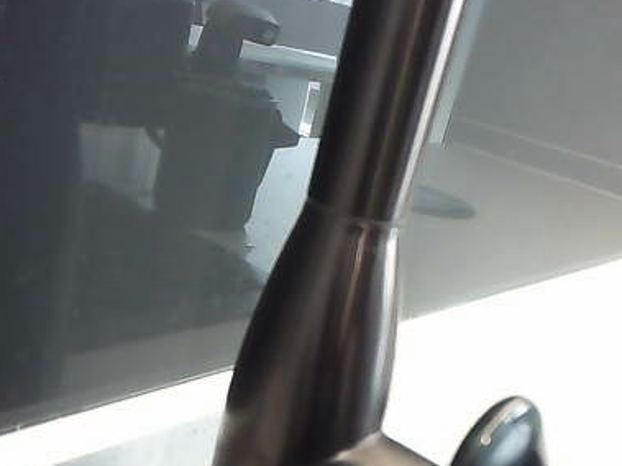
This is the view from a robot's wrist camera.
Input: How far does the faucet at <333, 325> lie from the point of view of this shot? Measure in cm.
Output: 16.9
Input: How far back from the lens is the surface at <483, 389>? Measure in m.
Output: 0.448
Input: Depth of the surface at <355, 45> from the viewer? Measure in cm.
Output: 16.3
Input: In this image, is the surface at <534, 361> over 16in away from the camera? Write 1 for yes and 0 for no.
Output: 1
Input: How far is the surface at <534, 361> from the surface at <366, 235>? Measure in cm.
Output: 37.4
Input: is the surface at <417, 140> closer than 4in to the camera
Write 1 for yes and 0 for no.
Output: 0
